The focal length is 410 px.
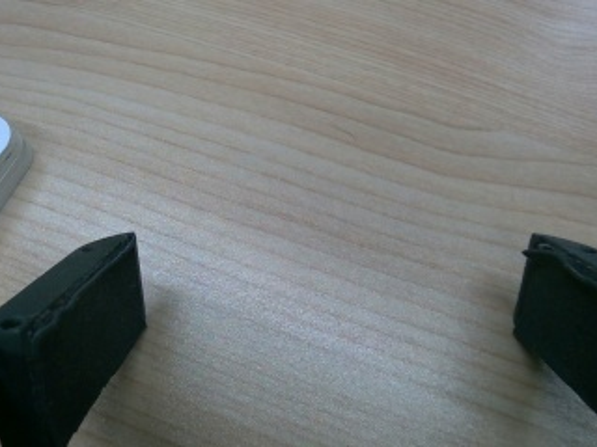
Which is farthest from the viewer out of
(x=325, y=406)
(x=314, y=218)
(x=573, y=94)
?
(x=573, y=94)

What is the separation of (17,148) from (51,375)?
0.268 ft

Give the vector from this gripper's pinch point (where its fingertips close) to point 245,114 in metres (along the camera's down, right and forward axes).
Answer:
(-0.041, -0.024, 0.014)

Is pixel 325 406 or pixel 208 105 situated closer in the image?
pixel 325 406

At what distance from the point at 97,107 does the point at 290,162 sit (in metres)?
0.065

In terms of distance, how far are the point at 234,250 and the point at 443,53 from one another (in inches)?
3.91

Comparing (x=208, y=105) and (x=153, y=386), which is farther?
(x=208, y=105)

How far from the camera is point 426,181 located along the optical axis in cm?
11.6

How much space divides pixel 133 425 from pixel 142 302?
0.026 m

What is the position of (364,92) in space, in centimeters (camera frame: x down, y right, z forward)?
(-4.2, 2.1, 13.1)

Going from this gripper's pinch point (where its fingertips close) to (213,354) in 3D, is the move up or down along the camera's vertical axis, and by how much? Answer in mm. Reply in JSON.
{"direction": "down", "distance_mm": 24}

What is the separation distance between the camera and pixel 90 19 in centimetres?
14.7

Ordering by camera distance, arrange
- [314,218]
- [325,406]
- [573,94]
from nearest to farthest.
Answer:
[325,406], [314,218], [573,94]

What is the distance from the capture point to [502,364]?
0.093 m

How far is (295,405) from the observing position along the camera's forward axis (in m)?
0.089

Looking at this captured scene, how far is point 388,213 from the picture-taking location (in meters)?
0.111

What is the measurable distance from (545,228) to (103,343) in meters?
0.110

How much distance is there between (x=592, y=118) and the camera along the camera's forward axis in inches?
4.99

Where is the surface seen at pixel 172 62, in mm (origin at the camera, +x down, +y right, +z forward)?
(-55, -43, 137)

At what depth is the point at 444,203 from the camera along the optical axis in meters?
0.112

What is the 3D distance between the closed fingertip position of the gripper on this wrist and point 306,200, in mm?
14

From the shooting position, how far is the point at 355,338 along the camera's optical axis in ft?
0.314

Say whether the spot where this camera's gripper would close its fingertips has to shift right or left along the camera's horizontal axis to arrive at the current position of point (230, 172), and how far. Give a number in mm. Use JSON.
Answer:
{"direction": "left", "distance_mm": 27}

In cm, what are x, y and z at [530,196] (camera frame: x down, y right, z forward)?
(-0.8, 6.5, 11.4)

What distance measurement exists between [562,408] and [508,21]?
129 mm

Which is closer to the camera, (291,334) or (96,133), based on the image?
(291,334)

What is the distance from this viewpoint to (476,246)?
0.350 feet
